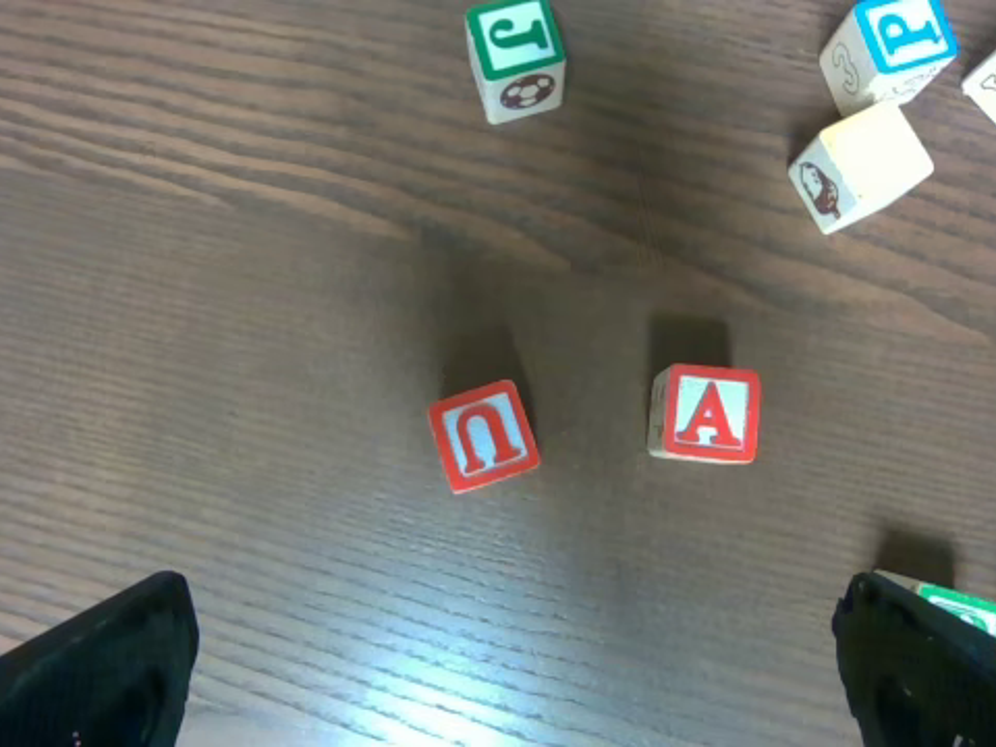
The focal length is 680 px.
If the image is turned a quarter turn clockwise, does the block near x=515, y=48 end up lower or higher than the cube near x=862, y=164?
Higher.
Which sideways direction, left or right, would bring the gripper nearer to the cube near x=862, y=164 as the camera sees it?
Right.
